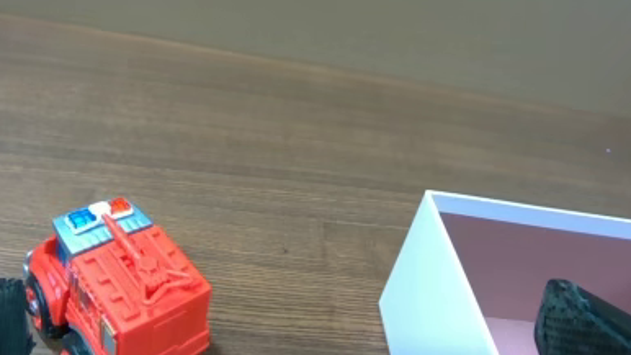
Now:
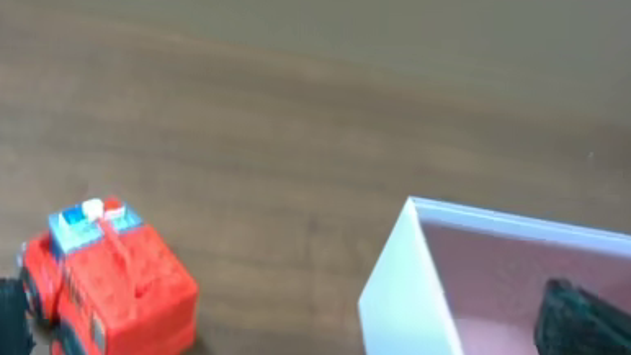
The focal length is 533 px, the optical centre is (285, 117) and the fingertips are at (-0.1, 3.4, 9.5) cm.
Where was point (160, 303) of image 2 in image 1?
[172, 304]
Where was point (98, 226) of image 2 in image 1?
[106, 228]
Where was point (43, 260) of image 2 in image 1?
[49, 265]
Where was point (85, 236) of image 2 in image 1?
[93, 238]
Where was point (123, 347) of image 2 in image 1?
[134, 352]
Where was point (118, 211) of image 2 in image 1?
[126, 213]
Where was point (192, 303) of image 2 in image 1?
[205, 304]
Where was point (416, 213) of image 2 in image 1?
[435, 206]
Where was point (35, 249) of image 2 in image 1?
[41, 254]
